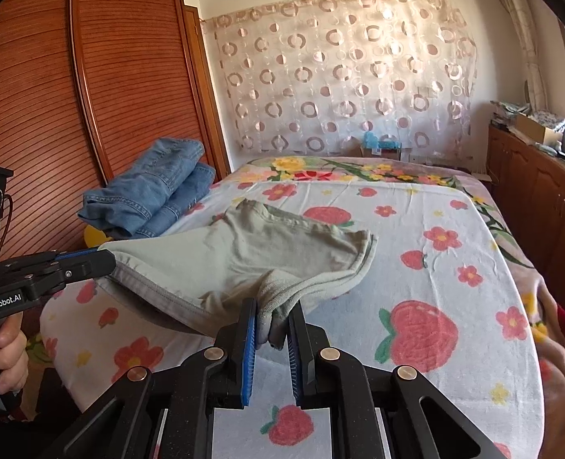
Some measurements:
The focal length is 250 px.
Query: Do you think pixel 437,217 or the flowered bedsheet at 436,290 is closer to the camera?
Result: The flowered bedsheet at 436,290.
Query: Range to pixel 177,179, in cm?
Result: Approximately 46.2 cm.
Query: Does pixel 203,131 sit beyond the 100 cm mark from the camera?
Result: Yes.
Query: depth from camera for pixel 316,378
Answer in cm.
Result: Approximately 6.7 cm.
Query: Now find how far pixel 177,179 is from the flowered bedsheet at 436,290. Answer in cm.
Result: Approximately 46.7 cm.
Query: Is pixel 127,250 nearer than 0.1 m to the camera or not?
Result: No.
